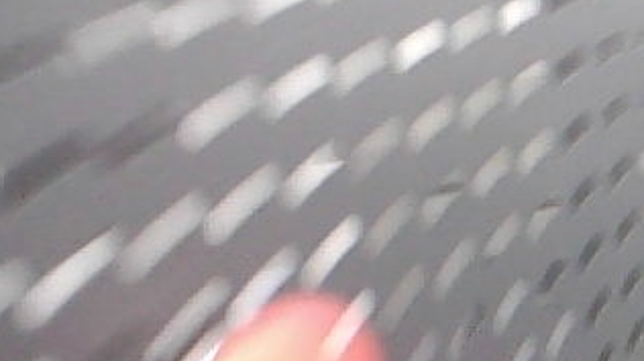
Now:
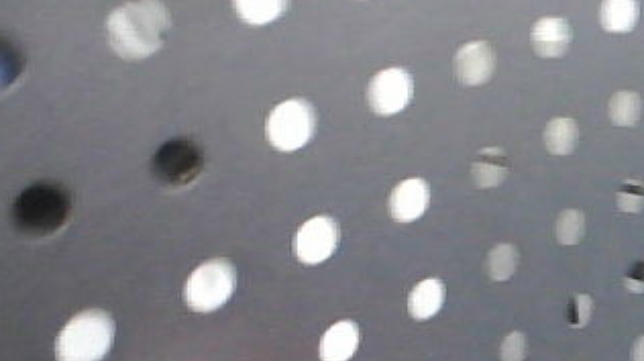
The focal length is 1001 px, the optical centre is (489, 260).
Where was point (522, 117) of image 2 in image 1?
[392, 119]
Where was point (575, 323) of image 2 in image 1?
[446, 287]
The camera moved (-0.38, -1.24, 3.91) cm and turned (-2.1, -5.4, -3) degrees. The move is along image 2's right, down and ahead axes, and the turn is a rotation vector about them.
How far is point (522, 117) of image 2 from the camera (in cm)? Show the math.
In image 1: (392, 119)
Lens distortion: small
Corrected for the turn = (392, 119) rotated by (2.1, 5.4, 3) degrees = (495, 80)
Disparity in y = 80 - 117 = -37 px
Pixels from centre = 80 - 260 = -180 px
Depth = (focal length * move down - pixels from centre * move ahead) / disparity = (1001 * (-1.24) - (-180) * 3.91) / (-37) = (-1241.24 - (-703.8)) / (-37) = -537.44 / (-37) = 14.5 cm
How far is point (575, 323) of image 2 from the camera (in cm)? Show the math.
In image 1: (446, 287)
Lens distortion: small
Corrected for the turn = (446, 287) rotated by (2.1, 5.4, 3) degrees = (540, 250)
Disparity in y = 250 - 323 = -73 px
Pixels from centre = 250 - 260 = -10 px
Depth = (focal length * move down - pixels from centre * move ahead) / disparity = (1001 * (-1.24) - (-10) * 3.91) / (-73) = (-1241.24 - (-39.1)) / (-73) = -1202.14 / (-73) = 16.5 cm
